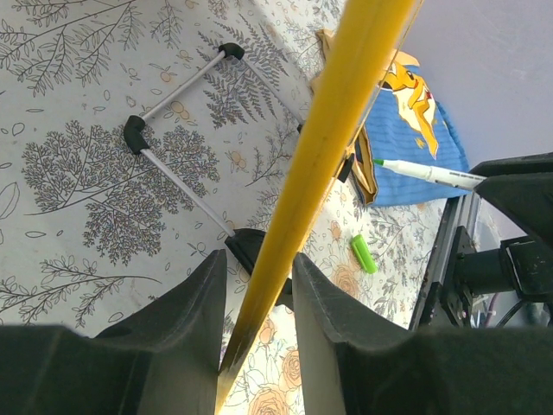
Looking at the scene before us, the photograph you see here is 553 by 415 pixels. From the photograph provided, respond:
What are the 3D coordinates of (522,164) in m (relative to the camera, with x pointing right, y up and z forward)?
(0.148, 0.026, 0.225)

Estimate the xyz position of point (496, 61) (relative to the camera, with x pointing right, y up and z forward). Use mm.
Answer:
(398, 263, 680)

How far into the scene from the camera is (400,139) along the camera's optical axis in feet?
1.793

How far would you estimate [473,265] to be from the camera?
54.2 centimetres

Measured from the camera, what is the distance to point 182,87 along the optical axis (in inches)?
10.96

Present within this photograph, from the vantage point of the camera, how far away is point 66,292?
0.182 metres

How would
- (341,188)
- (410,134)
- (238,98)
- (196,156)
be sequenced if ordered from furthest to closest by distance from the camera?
1. (410,134)
2. (341,188)
3. (238,98)
4. (196,156)

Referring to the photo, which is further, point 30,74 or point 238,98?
point 238,98

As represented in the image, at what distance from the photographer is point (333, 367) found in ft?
0.206

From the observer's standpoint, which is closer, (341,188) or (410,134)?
(341,188)

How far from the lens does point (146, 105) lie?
0.251 metres

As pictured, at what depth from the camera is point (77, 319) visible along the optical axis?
182 mm

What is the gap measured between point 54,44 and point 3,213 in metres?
0.108

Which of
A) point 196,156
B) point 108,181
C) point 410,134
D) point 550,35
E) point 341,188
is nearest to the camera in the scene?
point 108,181

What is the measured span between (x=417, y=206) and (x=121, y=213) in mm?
443

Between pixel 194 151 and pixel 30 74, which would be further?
pixel 194 151

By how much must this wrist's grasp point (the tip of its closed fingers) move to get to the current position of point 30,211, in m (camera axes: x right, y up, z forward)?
(-0.117, 0.018, 0.032)

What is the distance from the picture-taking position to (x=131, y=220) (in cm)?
21.9

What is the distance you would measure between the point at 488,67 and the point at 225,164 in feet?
2.060

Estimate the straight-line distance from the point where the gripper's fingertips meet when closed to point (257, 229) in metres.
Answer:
0.142

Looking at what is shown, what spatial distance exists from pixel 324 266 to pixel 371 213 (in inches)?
4.84

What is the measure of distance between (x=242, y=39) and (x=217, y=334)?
0.309 meters

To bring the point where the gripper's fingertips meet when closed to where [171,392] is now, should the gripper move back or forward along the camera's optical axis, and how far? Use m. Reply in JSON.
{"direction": "back", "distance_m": 0.089}

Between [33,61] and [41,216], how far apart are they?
0.295ft

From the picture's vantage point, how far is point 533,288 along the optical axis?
476mm

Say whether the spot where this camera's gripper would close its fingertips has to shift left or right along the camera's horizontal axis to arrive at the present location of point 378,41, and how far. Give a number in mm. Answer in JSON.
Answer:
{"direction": "right", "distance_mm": 21}

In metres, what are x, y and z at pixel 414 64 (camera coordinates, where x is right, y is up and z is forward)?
(0.244, 0.253, 0.663)
